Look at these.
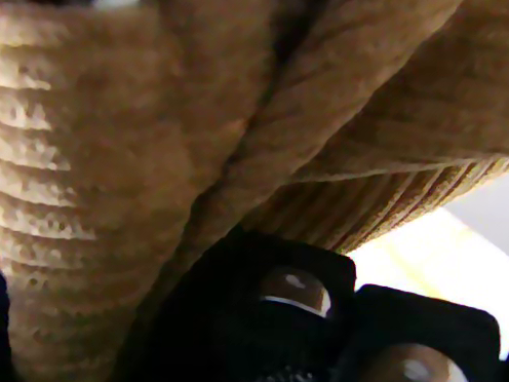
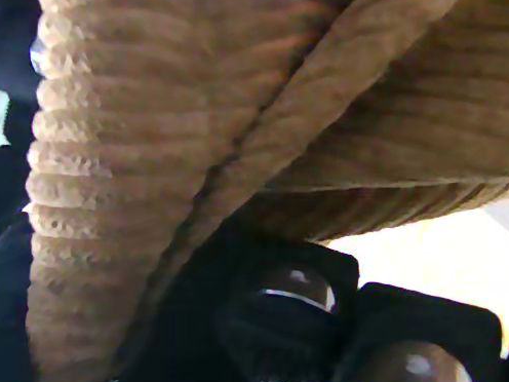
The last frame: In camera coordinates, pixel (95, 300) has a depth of 92mm.
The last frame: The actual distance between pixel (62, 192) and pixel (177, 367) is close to 40mm.
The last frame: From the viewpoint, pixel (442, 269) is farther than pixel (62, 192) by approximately 384mm.
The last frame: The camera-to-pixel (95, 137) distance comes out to 86mm.
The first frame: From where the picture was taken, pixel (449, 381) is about 92mm away.
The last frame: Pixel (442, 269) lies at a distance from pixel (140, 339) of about 411mm.
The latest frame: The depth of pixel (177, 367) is 103mm.
